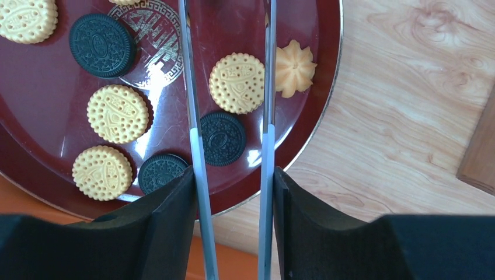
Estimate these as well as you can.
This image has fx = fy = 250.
Query: Suppose the dark red plate at (46,87) gets flicked horizontally so it leaves the picture as soon as possible. Does it go right or left?
Result: left
Query: Suppose the black cookie at (222,129) was accidentally set down in the golden cookie at (102,170)'s spot. To return it, should it go right or left in this view?
Result: right
Query: If the right half of the photo were blacked out, could you still see the part of the dark red plate at (46,87)?
Result: yes
